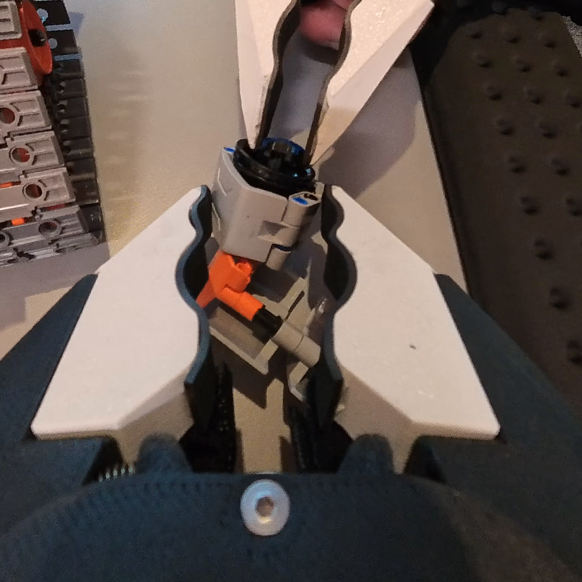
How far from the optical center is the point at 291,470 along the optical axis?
0.16 metres

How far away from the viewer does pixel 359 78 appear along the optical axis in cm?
12.3

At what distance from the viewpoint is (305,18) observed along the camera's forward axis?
0.541 ft

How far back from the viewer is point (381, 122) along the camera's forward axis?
0.21 meters

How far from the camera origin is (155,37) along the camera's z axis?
0.20 m

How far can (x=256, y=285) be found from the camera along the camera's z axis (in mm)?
163

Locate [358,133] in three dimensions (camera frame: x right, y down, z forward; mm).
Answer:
(35, -86, 204)

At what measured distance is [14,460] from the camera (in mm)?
60

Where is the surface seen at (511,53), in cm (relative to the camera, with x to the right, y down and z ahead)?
(12.2, -13.4, 21.1)

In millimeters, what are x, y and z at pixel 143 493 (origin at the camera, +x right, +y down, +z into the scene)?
(-19, 24, 54)

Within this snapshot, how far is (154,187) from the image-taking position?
0.18 m

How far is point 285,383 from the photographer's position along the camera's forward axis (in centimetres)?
16.7
